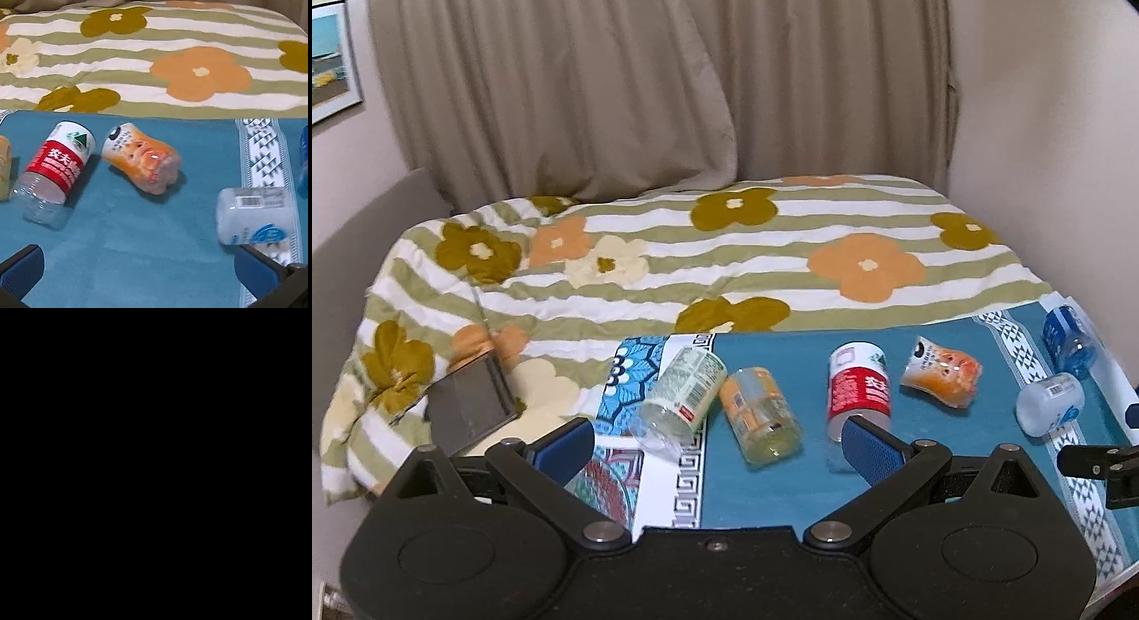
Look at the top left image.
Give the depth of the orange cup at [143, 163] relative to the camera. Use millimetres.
approximately 326mm
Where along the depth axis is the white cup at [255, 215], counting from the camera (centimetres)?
approximately 27cm
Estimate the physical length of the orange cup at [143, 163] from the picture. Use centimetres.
approximately 10cm
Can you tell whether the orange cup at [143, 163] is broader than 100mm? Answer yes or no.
no
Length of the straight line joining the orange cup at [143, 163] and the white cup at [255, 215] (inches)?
approximately 5in
